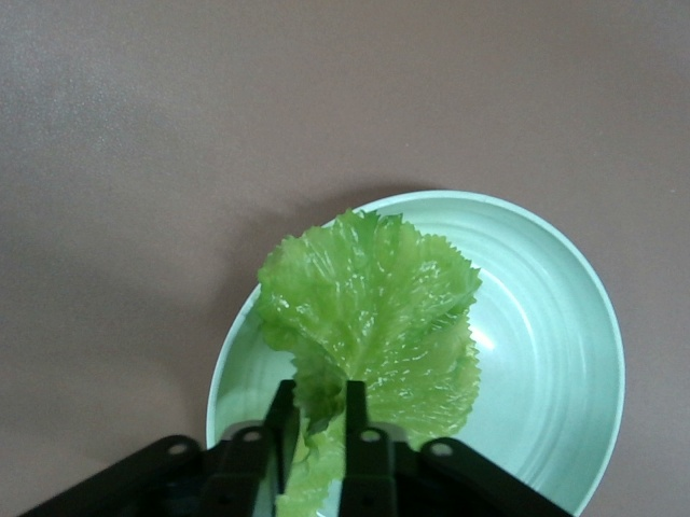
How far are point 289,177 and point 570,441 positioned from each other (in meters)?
0.192

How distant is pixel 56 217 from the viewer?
0.169m

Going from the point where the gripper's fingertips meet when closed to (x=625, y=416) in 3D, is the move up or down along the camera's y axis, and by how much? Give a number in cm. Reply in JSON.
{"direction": "down", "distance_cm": 2.7}

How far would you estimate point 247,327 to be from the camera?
0.535ft

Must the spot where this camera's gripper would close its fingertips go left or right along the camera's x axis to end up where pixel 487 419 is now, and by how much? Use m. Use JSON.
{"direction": "right", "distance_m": 0.082}

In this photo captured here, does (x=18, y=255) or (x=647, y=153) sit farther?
(x=647, y=153)

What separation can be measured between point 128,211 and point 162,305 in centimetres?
4.2

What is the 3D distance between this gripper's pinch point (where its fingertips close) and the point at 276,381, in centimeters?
3.1

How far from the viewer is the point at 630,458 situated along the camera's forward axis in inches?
9.63

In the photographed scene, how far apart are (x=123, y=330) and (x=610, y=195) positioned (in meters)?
0.250

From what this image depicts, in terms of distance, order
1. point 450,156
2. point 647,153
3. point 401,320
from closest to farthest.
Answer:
point 401,320
point 450,156
point 647,153

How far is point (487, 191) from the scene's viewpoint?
0.678 ft

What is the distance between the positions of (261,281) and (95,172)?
0.284ft

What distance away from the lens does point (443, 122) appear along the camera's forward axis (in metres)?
0.198

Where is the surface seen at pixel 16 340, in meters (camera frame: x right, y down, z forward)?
(-0.137, 0.032, 0.171)

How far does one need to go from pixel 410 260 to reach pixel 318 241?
3.8cm

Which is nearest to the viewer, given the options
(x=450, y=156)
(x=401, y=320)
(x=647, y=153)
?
(x=401, y=320)

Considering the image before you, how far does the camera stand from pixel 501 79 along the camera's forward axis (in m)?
0.202

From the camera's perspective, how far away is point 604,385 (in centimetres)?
20.3

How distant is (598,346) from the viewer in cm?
20.1

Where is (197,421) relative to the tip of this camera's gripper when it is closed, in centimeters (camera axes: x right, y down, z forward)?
(-5.9, 1.0, 2.6)

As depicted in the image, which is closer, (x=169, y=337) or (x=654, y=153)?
(x=169, y=337)

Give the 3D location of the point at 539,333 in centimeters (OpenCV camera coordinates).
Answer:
(9.6, 3.5, 21.0)

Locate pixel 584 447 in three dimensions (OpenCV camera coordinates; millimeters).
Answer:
(119, 93, 208)

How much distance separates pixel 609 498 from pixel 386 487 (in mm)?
232

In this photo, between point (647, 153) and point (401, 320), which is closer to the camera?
point (401, 320)

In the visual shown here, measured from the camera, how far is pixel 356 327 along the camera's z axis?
0.161m
